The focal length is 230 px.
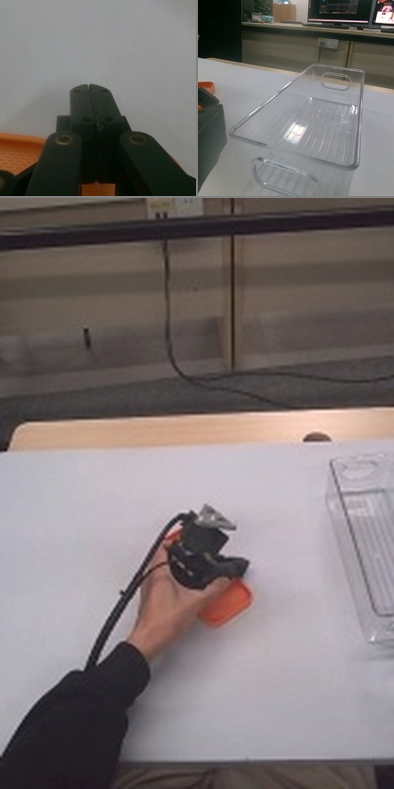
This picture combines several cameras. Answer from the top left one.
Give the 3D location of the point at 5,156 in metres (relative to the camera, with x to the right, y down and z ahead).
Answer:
(-0.040, 0.026, 0.095)

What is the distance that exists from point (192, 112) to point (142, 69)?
1.46 inches

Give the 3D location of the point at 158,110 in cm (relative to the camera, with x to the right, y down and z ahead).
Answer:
(3.2, 0.7, 13.0)

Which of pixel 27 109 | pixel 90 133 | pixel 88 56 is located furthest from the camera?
pixel 88 56

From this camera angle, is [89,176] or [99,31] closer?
[89,176]

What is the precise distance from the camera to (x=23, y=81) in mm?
116

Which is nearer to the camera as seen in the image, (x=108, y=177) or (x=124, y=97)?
(x=108, y=177)

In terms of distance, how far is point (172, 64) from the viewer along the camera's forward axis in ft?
0.485

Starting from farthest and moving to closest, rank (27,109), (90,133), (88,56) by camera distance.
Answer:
(88,56), (27,109), (90,133)

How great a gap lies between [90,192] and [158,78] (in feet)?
0.257

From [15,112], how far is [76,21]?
0.236ft

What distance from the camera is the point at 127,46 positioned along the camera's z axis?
5.72 inches

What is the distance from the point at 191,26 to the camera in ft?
0.551

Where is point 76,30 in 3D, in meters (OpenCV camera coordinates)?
(-0.014, -0.042, 0.140)

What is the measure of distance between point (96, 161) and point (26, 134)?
0.159 feet

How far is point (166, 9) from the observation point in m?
0.169

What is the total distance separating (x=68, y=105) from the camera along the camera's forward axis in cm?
11.7

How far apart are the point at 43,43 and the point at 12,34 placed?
0.018 meters

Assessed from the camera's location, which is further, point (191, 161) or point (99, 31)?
point (99, 31)

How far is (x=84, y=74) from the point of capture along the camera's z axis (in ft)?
0.420

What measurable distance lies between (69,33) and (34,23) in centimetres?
2.2

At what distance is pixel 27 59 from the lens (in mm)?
122

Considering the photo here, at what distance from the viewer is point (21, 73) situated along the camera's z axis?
0.117 meters
